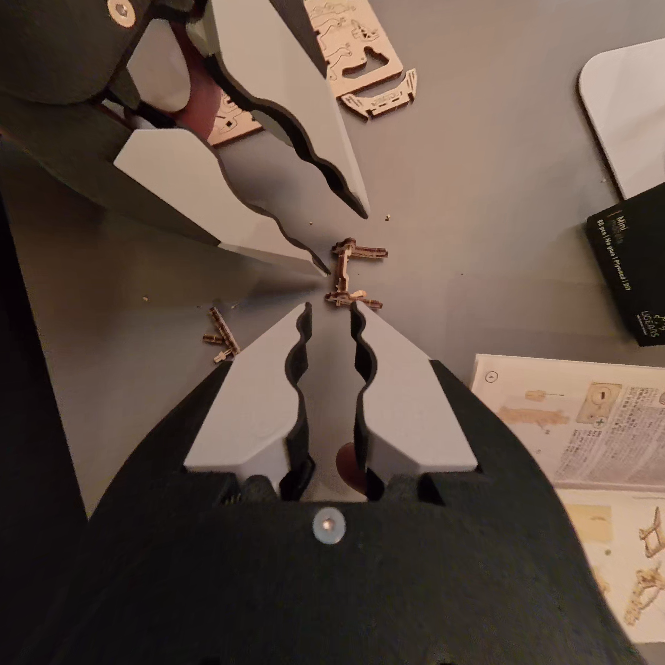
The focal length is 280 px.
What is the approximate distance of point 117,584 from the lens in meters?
0.04

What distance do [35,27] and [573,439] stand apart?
26.3 centimetres

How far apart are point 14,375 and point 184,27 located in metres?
0.19

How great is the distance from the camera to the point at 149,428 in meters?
0.16

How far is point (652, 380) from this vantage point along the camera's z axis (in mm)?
147

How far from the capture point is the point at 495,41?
0.21 m

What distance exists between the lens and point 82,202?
16.8 cm

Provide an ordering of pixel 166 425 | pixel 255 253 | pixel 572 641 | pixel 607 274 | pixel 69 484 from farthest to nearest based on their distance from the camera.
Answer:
pixel 607 274, pixel 69 484, pixel 255 253, pixel 166 425, pixel 572 641

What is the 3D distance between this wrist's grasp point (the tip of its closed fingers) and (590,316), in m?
0.18

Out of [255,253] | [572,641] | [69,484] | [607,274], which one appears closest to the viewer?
[572,641]

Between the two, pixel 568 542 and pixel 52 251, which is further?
pixel 52 251

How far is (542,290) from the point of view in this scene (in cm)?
19.1

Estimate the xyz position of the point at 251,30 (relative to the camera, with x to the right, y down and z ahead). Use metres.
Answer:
(-0.027, -0.099, 0.091)

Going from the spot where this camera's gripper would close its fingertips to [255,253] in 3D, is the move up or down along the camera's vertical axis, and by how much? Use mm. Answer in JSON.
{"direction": "up", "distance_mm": 22}

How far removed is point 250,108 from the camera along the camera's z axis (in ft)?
0.36

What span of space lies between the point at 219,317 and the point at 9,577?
17.5cm

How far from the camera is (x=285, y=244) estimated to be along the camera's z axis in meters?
0.13

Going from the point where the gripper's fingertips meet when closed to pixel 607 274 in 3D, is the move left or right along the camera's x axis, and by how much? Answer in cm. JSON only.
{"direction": "right", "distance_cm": 18.7}

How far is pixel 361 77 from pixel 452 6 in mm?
98

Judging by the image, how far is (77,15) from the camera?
7.1cm

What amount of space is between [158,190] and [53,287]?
0.12 metres

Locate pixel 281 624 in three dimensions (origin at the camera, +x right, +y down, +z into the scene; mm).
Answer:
(-7, 41, 39)

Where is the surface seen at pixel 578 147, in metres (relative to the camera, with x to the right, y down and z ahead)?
(0.181, -0.136, 0.205)

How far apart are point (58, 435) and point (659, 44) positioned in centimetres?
49.6

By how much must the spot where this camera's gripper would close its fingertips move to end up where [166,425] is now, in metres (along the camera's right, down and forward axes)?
(-0.043, 0.039, -0.081)

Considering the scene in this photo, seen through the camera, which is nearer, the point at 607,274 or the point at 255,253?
the point at 255,253

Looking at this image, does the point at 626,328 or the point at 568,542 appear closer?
the point at 568,542
